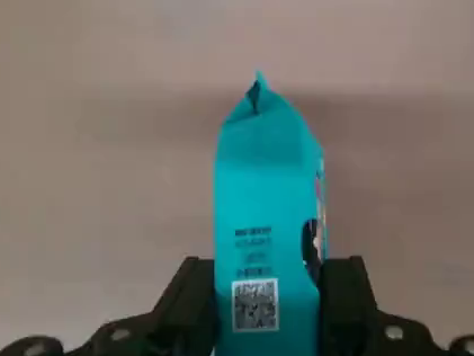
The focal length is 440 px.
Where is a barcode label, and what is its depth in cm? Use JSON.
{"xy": [255, 296], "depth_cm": 11.6}
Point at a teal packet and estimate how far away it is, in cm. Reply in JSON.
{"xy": [269, 224], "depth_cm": 12.0}
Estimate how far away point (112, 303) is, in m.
0.28
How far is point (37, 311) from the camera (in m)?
0.28
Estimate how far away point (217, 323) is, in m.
0.12
